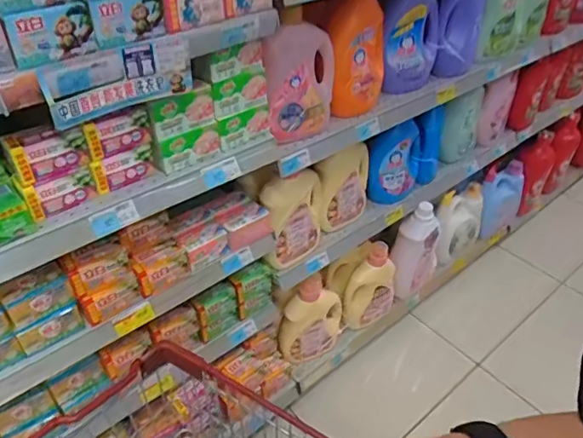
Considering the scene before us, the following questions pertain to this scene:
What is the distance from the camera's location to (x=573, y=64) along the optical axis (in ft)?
4.534

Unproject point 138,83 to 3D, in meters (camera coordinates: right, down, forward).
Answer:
(-0.228, -0.202, 0.738)

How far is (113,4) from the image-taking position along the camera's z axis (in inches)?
26.73

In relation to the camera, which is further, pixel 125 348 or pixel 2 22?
pixel 125 348

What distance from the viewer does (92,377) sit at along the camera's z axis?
1023 millimetres

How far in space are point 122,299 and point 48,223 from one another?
0.736 ft

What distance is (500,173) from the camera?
157.8cm

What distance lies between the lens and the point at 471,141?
1428 mm

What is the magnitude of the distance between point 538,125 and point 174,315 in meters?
1.217

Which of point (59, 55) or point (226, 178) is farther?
point (226, 178)

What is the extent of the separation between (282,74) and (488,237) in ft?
3.568

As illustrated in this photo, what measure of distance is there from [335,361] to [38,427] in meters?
0.820

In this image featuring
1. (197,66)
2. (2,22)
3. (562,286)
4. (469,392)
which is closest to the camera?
(2,22)

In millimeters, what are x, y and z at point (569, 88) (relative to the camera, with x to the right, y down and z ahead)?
(819, -385, 1458)

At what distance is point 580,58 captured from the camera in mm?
1359

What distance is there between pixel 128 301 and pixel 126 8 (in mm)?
533

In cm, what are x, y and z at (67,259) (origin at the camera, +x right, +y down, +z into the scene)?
(-40.6, 7.3, 89.9)

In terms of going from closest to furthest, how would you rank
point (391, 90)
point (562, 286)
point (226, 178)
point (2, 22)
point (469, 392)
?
point (2, 22)
point (226, 178)
point (391, 90)
point (469, 392)
point (562, 286)

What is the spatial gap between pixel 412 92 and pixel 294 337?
0.721 metres

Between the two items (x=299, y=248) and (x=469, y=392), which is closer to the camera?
(x=299, y=248)

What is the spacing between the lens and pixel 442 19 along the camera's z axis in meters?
1.160

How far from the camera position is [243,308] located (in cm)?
122.5

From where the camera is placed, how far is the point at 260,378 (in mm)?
1308
